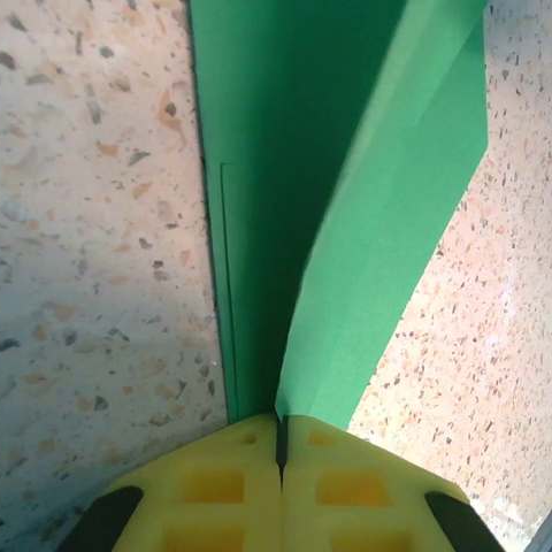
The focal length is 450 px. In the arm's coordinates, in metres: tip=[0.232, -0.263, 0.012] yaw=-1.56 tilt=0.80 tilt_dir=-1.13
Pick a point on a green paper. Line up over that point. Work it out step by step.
Green paper: at (289, 69)
Spot straight below the gripper: (269, 432)
Error right in the picture ≈ 0.004 m
Error up in the picture ≈ 0.073 m
Picture right, in the arm's axes = (cos(yaw), sin(yaw)) = (cos(-1.56), sin(-1.56)) = (0.011, -1.000)
Picture up, in the arm's axes = (-sin(yaw), cos(yaw)) = (1.000, 0.011)
Move = error right · picture right + error up · picture up = 0.004 · (0.011, -1.000) + 0.073 · (1.000, 0.011) = (0.073, -0.003) m
Target = tip + move = (0.232, -0.263) + (0.073, -0.003) = (0.305, -0.266) m
Distance to move = √(0.073² + (-0.003)²) = 0.073 m
Lined up already (within 0.02 m)? 0.073 ≥ 0.02, so no
